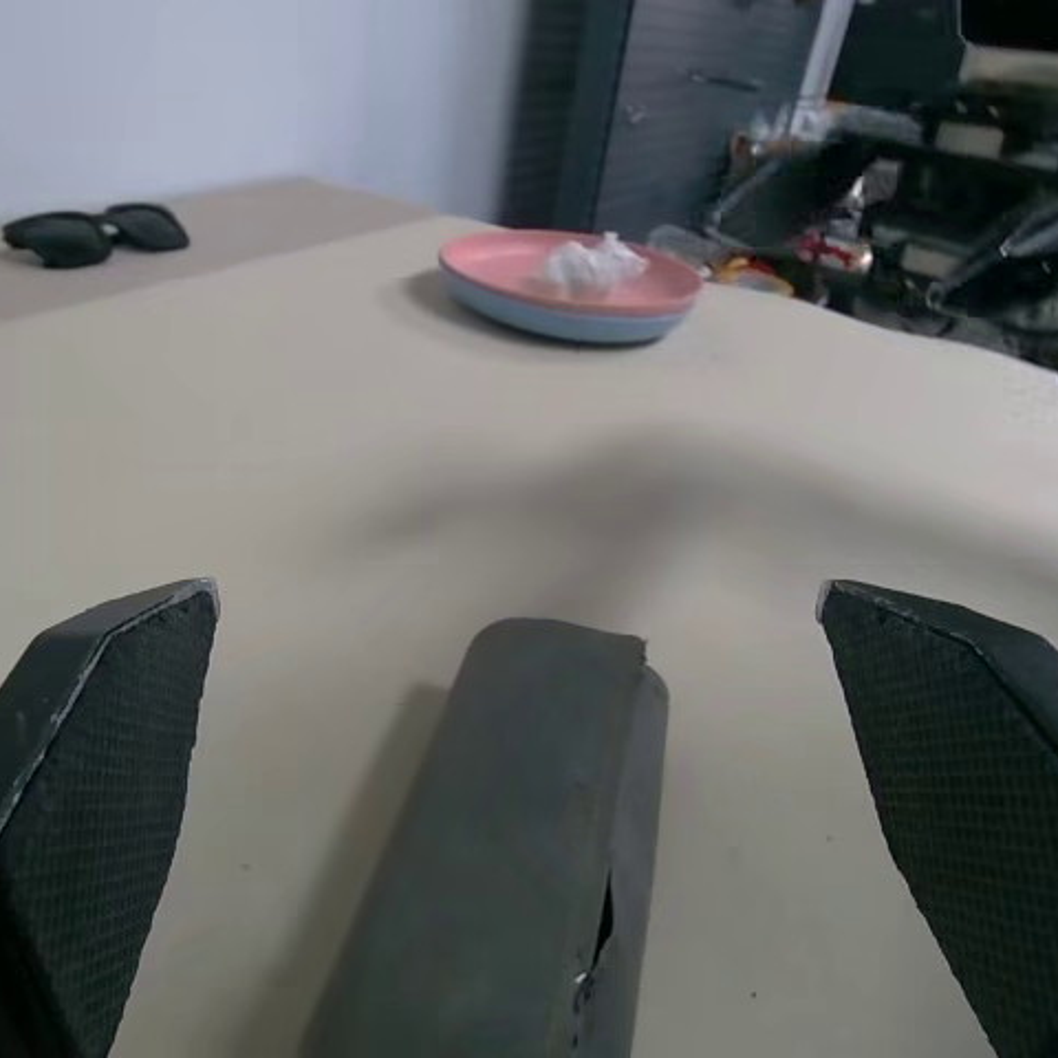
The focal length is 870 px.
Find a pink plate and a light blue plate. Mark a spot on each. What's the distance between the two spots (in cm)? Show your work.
Pink plate: pixel (505, 263), depth ~ 69.3 cm
Light blue plate: pixel (587, 329), depth ~ 57.1 cm
Difference in the image plane ~ 9.3 cm
Depth difference = 69.3 - 57.1 = 12.2 cm
Distance = sqrt(difference in the image plane**2 + depth difference**2) = sqrt(9.3**2 + 12.2**2) = 15.3 cm
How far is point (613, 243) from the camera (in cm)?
66.4
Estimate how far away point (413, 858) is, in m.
0.192
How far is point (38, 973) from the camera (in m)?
0.061
